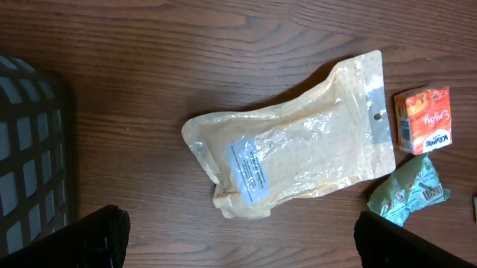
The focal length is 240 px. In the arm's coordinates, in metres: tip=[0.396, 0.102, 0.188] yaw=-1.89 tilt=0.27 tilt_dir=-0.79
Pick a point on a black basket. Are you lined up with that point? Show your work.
Black basket: pixel (30, 150)
Where the gripper would land: (218, 134)
Gap right in the image ≈ -0.144 m
Gap up in the image ≈ 0.003 m
Image right, in the arm's axes = (cos(yaw), sin(yaw)) = (cos(-1.89), sin(-1.89)) = (-0.314, -0.949)
Image up, in the arm's axes = (-sin(yaw), cos(yaw)) = (0.949, -0.314)
Move = gap right · image right + gap up · image up = -0.144 · (-0.314, -0.949) + 0.003 · (0.949, -0.314) = (0.048, 0.136) m
Goal = tip + move = (0.396, 0.102) + (0.048, 0.136) = (0.444, 0.238) m
Length of the move = √(0.048² + 0.136²) = 0.144 m
Lined up (within 0.02 m)? 0.144 ≥ 0.02, so no
